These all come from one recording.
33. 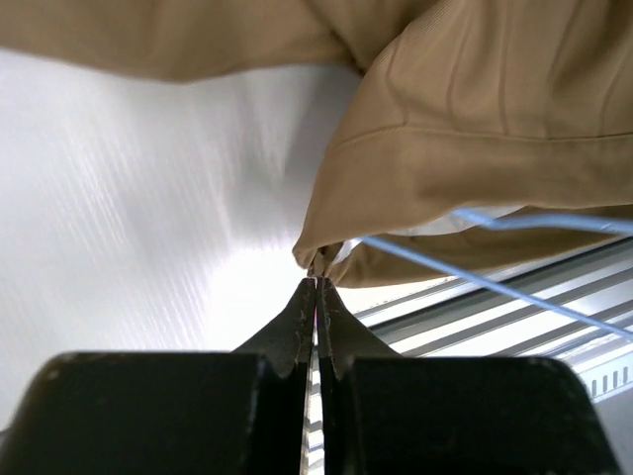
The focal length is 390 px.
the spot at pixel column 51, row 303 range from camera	20.2 cm
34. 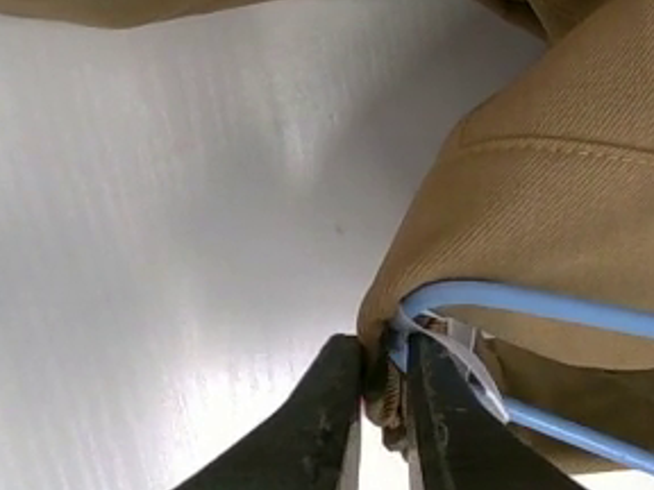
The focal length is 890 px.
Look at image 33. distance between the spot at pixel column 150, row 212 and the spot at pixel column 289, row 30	11.5 cm
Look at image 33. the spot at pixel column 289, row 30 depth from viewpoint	18.2 cm
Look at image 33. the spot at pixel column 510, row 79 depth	21.6 cm
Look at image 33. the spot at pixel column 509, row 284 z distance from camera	28.9 cm
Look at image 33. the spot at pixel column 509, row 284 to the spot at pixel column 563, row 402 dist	28.5 cm
